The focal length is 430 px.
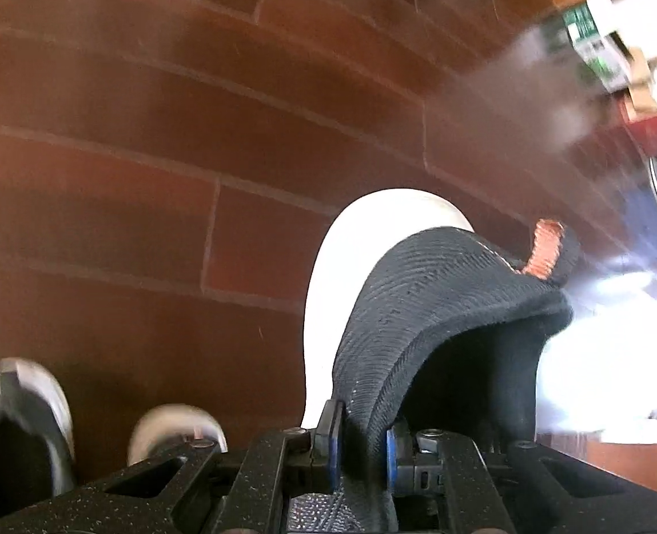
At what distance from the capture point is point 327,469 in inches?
3.80

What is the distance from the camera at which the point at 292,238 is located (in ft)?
1.571

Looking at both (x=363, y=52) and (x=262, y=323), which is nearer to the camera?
(x=262, y=323)

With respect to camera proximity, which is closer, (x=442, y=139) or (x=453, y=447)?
(x=453, y=447)

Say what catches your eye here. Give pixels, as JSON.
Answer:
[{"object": "smooth white sole", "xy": [345, 286]}]

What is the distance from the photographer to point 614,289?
1015mm

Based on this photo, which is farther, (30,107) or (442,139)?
(442,139)

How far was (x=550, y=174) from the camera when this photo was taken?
0.879 m

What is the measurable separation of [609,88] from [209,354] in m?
1.841

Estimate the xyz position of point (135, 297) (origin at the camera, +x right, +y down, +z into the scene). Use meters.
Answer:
(-0.182, 0.024, 0.376)

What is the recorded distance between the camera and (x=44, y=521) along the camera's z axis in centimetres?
5.1

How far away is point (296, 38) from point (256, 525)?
599mm

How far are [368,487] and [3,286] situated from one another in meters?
0.370

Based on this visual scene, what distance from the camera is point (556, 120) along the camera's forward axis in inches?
38.31

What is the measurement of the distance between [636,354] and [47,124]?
1503 millimetres

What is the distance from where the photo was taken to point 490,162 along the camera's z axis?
2.406 feet

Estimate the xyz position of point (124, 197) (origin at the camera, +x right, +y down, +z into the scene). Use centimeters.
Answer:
(-20.3, -7.3, 38.9)

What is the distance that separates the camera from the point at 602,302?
0.942 meters
